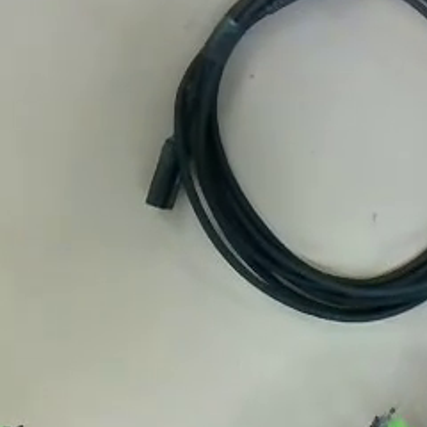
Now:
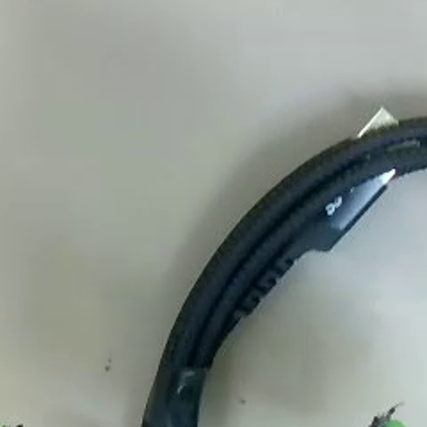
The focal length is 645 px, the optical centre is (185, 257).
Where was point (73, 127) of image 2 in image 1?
out of view
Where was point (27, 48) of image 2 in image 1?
out of view
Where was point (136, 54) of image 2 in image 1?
out of view
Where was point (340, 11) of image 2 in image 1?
out of view
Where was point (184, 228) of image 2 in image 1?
out of view
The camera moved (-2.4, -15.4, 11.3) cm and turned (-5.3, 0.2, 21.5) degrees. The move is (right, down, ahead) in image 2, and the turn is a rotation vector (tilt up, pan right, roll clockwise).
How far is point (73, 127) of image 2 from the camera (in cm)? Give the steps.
In image 1: out of view, so can't triangulate
Depth: about 14.7 cm
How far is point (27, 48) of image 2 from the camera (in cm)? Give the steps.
In image 1: out of view, so can't triangulate
Depth: about 14.1 cm
